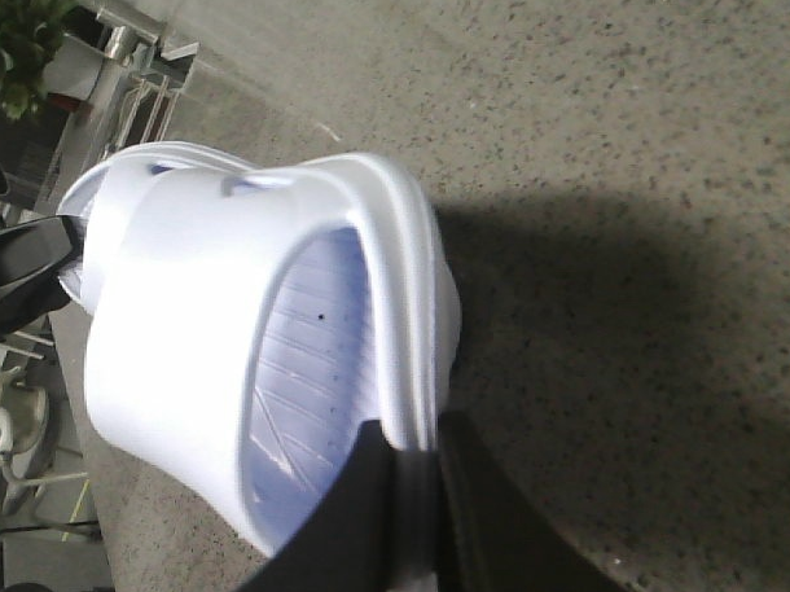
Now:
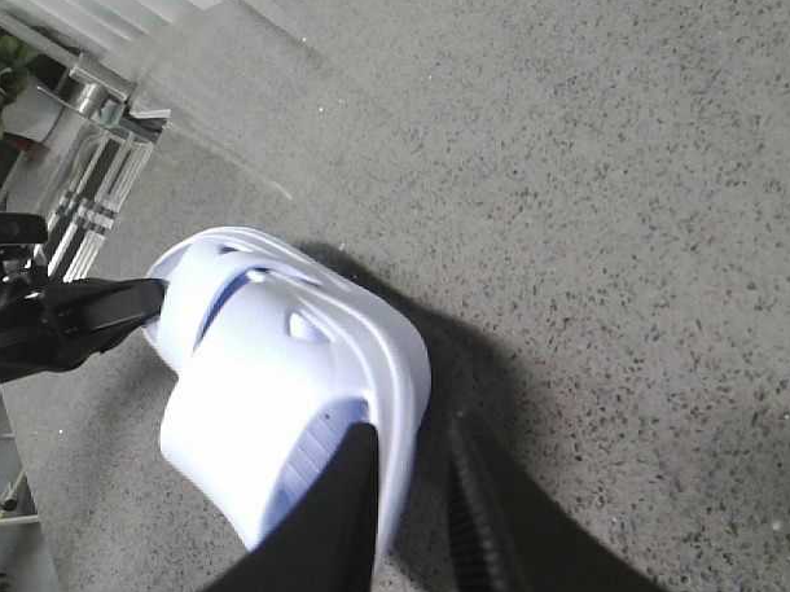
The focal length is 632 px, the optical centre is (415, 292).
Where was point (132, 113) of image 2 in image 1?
[163, 54]
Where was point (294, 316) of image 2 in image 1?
moved
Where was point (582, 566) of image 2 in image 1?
on the gripper
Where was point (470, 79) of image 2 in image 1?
out of view
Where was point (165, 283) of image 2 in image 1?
moved
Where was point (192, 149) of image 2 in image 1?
[219, 79]
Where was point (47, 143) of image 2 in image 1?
[91, 99]
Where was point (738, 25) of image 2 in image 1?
out of view
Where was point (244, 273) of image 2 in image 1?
moved
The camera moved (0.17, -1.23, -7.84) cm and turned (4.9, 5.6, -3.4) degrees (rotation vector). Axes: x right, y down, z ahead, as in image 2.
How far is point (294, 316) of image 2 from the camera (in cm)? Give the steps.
In image 1: it moved, so can't triangulate
Depth ≈ 27.8 cm
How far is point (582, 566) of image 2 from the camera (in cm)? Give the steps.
In image 1: it moves with the camera, so can't triangulate
Depth ≈ 6.8 cm
